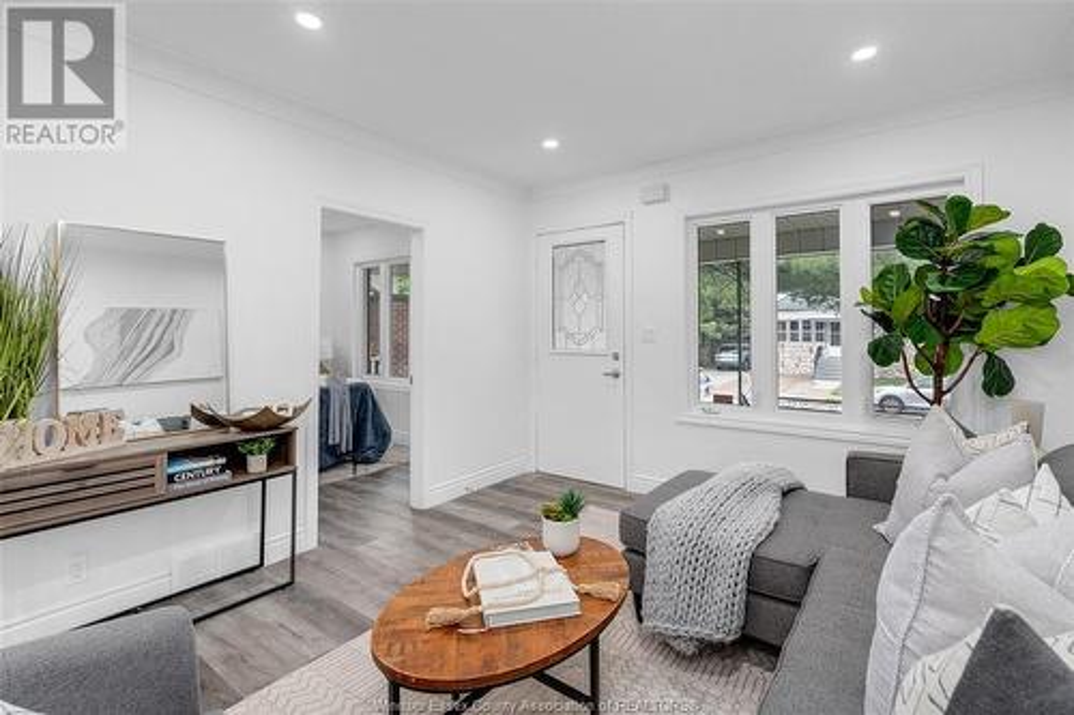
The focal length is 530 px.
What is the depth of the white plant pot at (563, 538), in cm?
186.8
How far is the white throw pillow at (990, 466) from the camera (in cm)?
167.0
